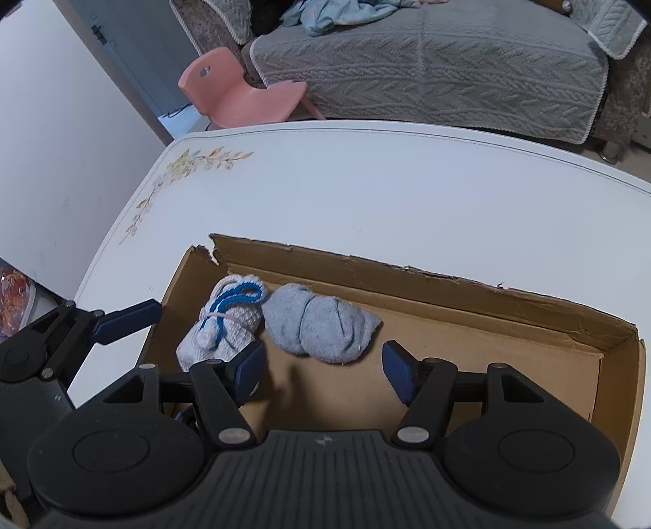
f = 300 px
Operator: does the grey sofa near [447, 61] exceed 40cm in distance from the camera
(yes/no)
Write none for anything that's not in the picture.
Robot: Yes.
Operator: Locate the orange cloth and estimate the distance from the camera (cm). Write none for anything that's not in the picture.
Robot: none
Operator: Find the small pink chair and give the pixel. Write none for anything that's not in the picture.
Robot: [240, 94]
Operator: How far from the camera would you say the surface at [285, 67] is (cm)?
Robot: 84.6
